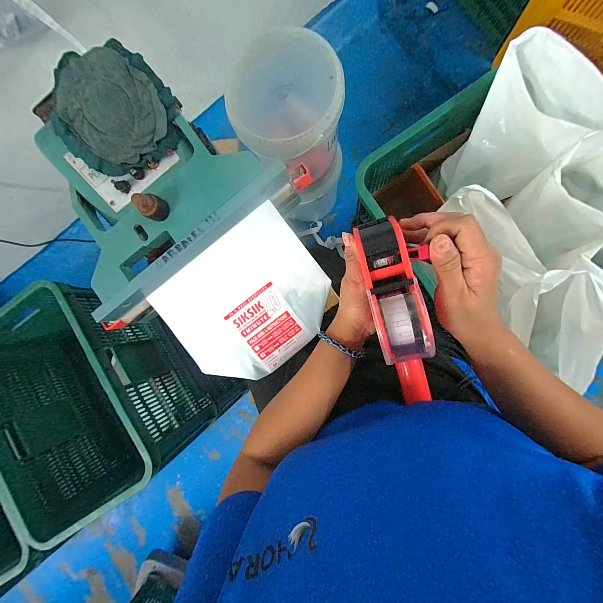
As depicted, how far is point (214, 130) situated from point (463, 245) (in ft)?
4.04

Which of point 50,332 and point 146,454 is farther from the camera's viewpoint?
point 50,332

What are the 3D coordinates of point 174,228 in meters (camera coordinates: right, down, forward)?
(-0.183, -0.105, 0.380)

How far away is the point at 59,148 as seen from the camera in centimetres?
37.4

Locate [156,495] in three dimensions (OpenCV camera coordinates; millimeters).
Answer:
(-662, 888, 1207)

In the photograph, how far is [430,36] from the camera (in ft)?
3.44

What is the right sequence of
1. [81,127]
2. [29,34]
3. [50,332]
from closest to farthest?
[81,127]
[29,34]
[50,332]

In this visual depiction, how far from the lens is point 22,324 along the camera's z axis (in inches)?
27.76

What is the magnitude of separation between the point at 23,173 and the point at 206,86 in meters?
0.77

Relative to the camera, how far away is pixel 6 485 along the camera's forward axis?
63.2 centimetres

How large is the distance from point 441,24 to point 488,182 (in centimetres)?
98.4

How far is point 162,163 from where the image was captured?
0.39 m

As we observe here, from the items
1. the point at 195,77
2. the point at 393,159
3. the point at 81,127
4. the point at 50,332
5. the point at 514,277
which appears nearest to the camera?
the point at 81,127

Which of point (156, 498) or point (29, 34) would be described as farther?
point (156, 498)

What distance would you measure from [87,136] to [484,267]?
512mm

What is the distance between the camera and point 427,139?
1.790 feet

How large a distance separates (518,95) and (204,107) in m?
1.06

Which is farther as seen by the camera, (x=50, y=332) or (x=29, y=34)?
(x=50, y=332)

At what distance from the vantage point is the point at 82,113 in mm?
357

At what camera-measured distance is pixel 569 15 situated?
55.5cm

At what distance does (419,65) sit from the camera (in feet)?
3.55

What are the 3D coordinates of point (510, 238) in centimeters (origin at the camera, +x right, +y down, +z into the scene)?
(35.2, -10.5, 44.4)

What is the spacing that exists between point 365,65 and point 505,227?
1094 mm
